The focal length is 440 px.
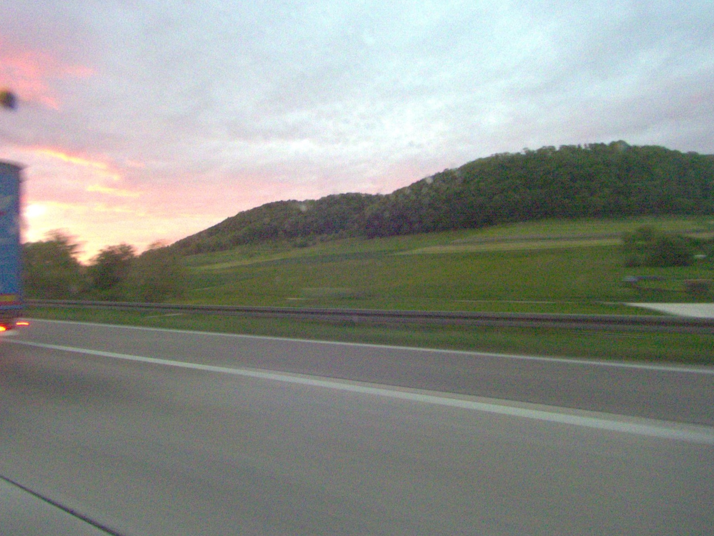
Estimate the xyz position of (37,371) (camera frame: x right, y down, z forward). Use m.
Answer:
(-5.36, 1.66, 7.17)

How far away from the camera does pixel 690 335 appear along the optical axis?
8.81m

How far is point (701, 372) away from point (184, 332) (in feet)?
38.9

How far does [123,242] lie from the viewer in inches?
2951

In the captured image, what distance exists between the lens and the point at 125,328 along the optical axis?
13.9 metres

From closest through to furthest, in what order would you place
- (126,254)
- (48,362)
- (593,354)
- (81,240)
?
(48,362)
(593,354)
(81,240)
(126,254)

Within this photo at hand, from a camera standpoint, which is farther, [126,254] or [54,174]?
[126,254]

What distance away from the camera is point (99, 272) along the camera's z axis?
73.2 m

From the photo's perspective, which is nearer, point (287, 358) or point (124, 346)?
point (287, 358)

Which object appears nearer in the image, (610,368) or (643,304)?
(610,368)

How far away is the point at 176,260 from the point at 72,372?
60.0 m

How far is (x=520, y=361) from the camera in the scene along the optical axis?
322 inches

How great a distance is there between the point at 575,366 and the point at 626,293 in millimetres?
70952

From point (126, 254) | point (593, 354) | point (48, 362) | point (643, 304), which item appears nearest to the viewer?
point (48, 362)

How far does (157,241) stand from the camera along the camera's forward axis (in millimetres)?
62946

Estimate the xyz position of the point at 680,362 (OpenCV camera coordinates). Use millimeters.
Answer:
(5832, 1634, 8177)

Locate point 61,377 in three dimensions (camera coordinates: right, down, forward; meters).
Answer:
(-4.56, 1.62, 6.61)

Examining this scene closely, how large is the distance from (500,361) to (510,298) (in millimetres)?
71462

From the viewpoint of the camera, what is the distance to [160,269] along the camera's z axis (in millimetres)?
61471

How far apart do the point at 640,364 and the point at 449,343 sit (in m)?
3.61

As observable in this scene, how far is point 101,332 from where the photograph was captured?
497 inches

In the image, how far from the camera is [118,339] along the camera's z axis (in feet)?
36.7

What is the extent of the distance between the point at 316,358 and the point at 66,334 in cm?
844
